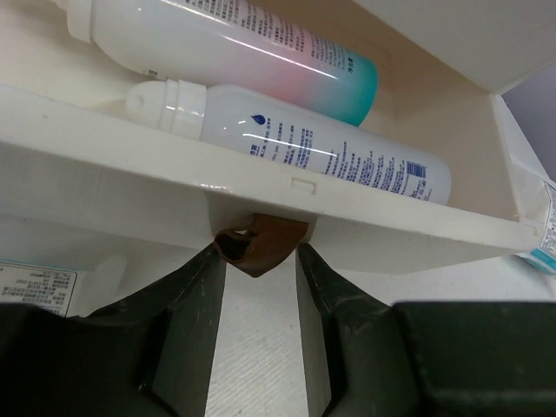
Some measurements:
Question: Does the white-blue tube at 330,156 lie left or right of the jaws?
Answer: right

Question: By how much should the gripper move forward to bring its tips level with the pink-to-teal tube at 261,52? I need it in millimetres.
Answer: Something like 64 mm.

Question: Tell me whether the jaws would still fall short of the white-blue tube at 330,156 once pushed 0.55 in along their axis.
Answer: Yes

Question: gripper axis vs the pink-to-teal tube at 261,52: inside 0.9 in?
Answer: No

